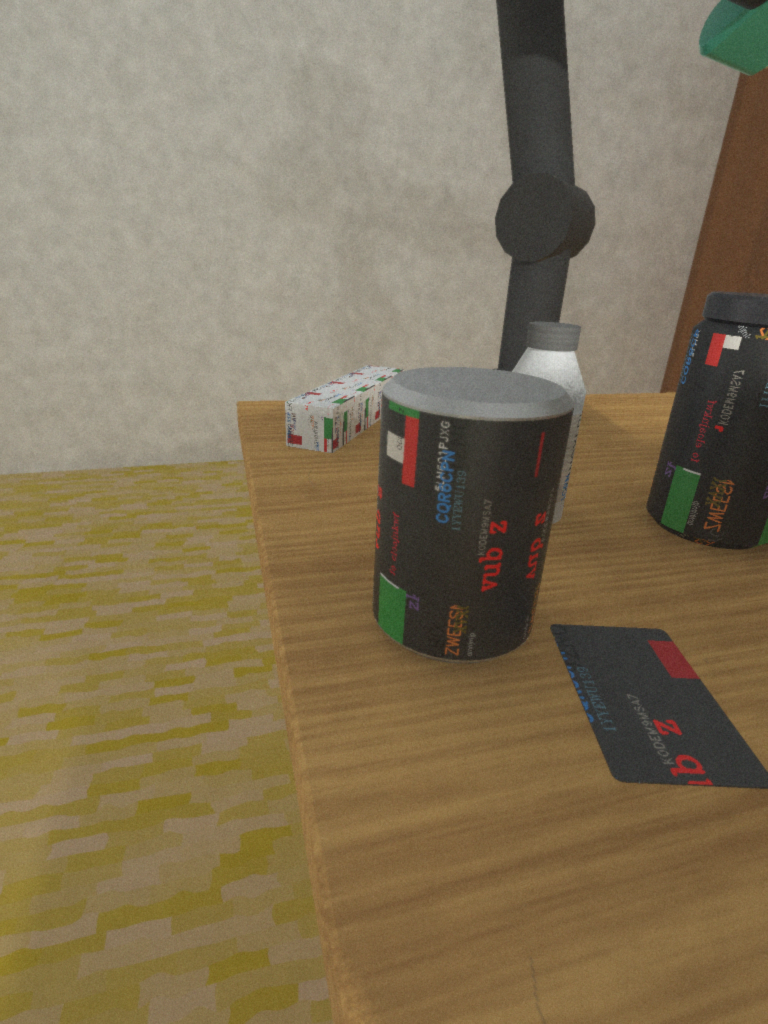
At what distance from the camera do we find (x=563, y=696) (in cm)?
22.0

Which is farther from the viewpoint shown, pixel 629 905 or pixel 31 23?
pixel 31 23

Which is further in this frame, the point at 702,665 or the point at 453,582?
the point at 702,665

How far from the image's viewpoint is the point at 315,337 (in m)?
2.78

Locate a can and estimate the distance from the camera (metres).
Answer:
[465, 507], 0.201 metres

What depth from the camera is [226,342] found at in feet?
8.74

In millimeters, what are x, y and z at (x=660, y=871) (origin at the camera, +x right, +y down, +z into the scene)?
(78, 101, 158)

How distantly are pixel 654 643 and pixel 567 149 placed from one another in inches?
19.64

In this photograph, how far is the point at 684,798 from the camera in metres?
0.18

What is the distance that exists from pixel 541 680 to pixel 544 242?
1.528ft

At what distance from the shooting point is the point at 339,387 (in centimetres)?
52.2

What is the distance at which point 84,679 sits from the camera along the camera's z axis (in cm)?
141.2

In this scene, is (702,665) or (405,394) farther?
(702,665)

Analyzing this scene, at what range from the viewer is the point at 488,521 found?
0.20 meters

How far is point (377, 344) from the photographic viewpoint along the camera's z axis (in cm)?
289.7

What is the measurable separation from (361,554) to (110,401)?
2672 millimetres

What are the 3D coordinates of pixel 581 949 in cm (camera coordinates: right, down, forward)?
(4.9, 10.8, 13.9)

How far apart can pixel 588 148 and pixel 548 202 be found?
289.5 centimetres
